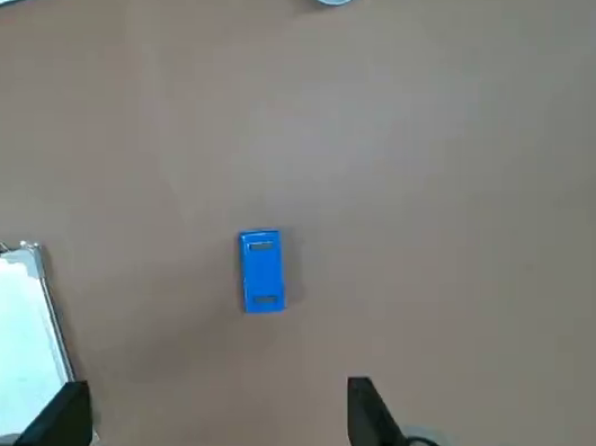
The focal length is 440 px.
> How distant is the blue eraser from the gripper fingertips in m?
approx. 0.422 metres
